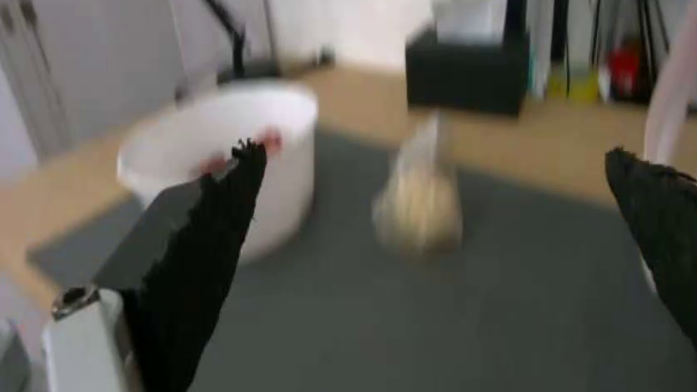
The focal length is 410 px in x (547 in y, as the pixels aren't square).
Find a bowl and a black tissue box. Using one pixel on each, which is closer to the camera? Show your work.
Bowl: pixel (162, 154), depth: about 52.3 cm
Black tissue box: pixel (450, 75), depth: about 70.4 cm
Depths: 52.3 < 70.4
Closer: bowl
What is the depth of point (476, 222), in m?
0.472
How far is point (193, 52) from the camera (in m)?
1.266
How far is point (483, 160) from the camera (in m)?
0.586
